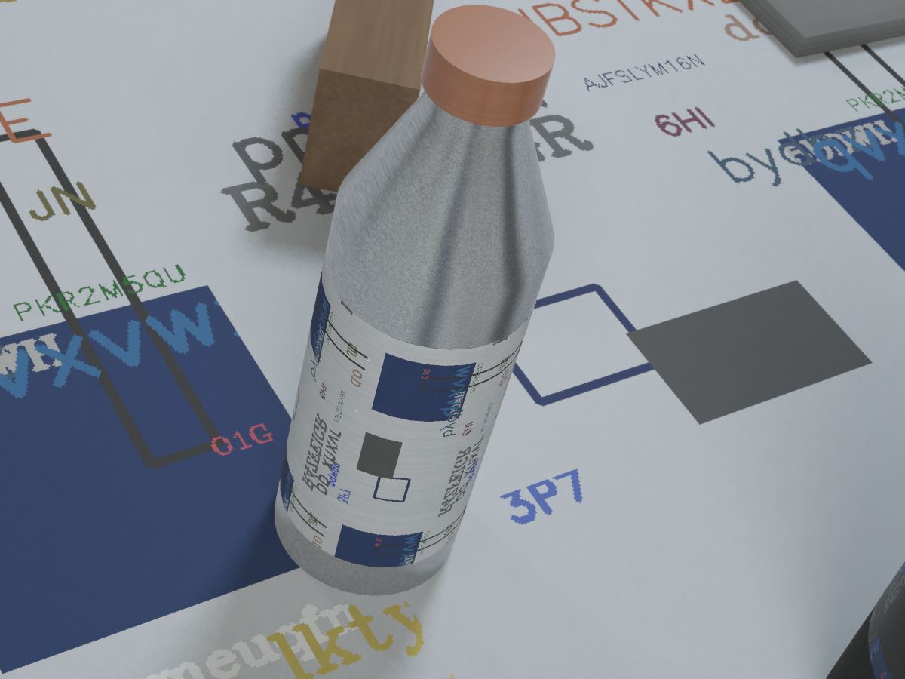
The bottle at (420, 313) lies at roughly 40.3cm from the camera.
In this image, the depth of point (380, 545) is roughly 47.2cm.
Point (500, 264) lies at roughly 40.0cm from the camera.
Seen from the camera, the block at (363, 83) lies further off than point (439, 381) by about 15.6cm.
